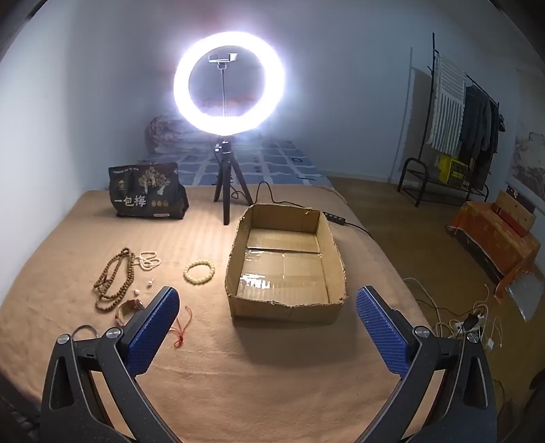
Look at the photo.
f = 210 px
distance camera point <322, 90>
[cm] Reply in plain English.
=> Looking through the camera, point <322, 90> is about 150.9 centimetres away.
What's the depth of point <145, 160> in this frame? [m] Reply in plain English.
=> The range from the camera to point <145, 160> is 1.062 metres.
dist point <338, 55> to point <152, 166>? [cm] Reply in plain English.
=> Measured in 3D, the distance from point <338, 55> to point <152, 166> is 177.9 centimetres.
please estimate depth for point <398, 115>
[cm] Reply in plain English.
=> The z-distance from the camera to point <398, 115> is 162.4 centimetres.
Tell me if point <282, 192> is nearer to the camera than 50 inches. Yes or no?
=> yes
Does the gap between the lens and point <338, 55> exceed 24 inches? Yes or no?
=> yes
